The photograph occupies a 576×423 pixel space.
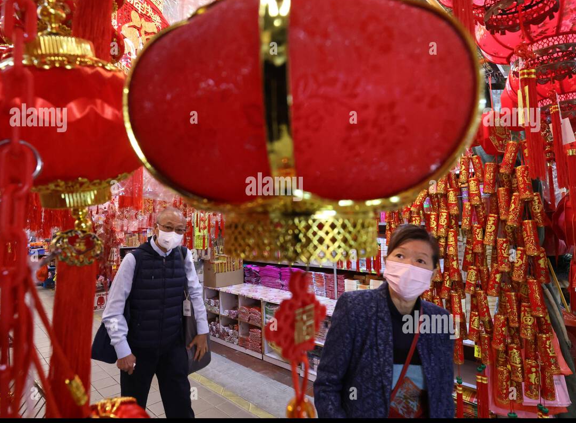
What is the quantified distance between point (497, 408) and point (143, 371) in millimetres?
2039

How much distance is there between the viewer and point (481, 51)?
68.0 inches

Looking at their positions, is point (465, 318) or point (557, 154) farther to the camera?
point (465, 318)

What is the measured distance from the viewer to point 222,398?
3.02m

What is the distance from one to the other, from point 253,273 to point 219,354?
108cm

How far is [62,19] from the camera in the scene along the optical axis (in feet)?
1.54

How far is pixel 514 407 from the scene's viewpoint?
193 centimetres

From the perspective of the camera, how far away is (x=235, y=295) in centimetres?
448

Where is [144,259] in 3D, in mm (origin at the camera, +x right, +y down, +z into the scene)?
(-850, 283, 1920)

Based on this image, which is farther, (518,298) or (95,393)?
(95,393)

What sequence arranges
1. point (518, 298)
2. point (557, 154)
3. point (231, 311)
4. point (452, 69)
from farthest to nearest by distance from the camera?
1. point (231, 311)
2. point (518, 298)
3. point (557, 154)
4. point (452, 69)

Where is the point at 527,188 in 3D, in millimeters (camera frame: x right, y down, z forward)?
(1308, -125, 1866)

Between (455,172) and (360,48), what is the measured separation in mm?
2159

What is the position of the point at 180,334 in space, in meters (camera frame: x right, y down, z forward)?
(-0.67, 0.76, 2.01)

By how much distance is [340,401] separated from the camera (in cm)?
112

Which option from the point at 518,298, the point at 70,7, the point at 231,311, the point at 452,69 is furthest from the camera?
the point at 231,311

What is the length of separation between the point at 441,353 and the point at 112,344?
1.58m

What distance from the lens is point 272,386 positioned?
3.29 m

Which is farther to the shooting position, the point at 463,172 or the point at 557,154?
the point at 463,172

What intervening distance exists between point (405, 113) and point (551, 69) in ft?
5.03

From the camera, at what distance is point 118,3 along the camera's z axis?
695 millimetres

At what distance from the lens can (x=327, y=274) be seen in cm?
376

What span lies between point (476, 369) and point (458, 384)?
236mm
